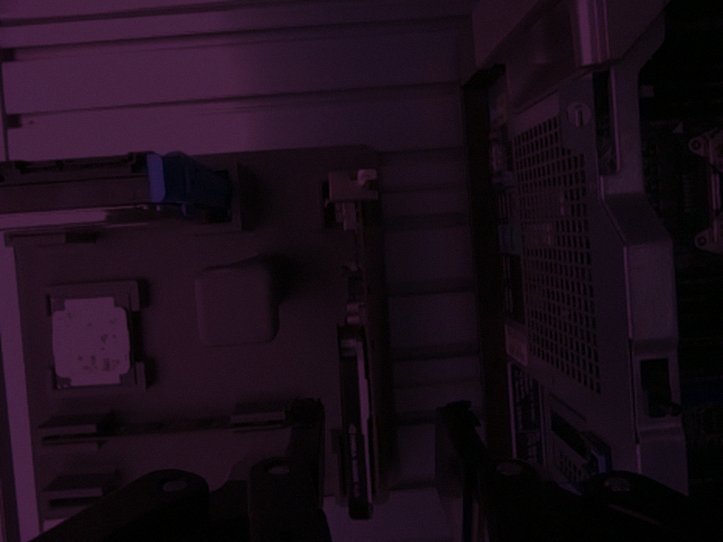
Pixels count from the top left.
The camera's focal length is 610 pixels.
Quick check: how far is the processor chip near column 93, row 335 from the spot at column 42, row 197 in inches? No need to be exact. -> roughly 6in
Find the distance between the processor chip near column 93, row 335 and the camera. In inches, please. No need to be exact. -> roughly 14in
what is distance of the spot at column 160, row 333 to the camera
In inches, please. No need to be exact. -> roughly 14in
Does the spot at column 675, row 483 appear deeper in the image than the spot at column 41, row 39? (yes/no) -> no
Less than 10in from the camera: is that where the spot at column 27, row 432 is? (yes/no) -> no
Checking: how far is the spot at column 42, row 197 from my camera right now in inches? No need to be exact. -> roughly 8in
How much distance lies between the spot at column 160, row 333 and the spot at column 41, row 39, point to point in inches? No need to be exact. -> roughly 8in
